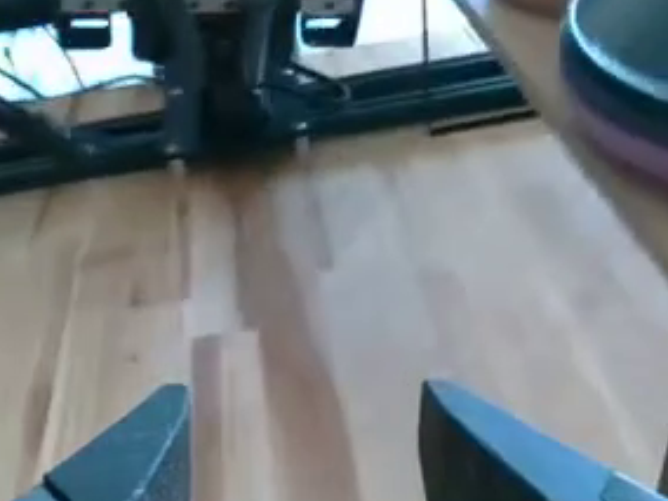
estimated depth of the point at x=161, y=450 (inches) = 3
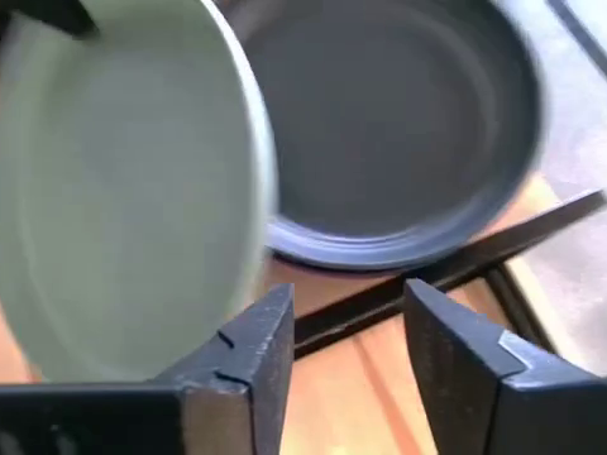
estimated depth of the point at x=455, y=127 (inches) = 9
